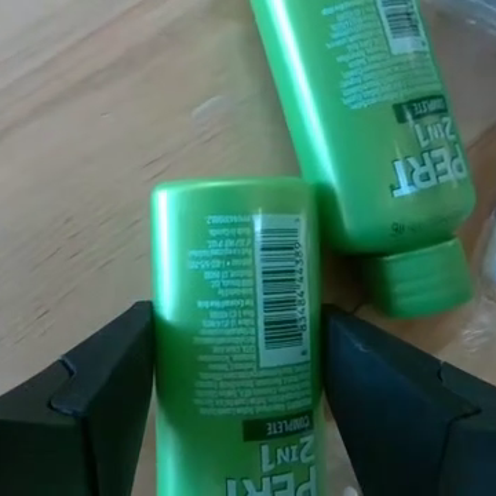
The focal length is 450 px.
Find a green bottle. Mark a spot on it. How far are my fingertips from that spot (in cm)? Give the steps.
Where the fingertips would meet: pixel (233, 329), depth: about 11.0 cm
Green bottle: pixel (239, 420), depth: about 8.5 cm
Ahead = object depth - fingertip depth = 8.5 - 11.0 = -2.5 cm
Right of the fingertips: about -0.1 cm
Down from the fingertips: about 1.3 cm
Straight-line distance = sqrt(ahead^2 + right^2 + down^2) = sqrt((-2.5)^2 + (-0.1)^2 + 1.3^2) = 2.8 cm
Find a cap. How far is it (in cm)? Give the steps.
Pixel: (419, 284)
Opposite edges: (372, 293), (468, 270)
Size in pixels = sqrt((468 - 372)^2 + (293 - 270)^2) = 99 px
Physical size: about 2.1 cm
Depth = focal length * physical size / size in pixels = 450 * 2.1 / 99 = 9.5 cm
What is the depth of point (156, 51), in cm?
10.5
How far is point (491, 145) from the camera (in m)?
0.116
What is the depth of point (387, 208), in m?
0.091
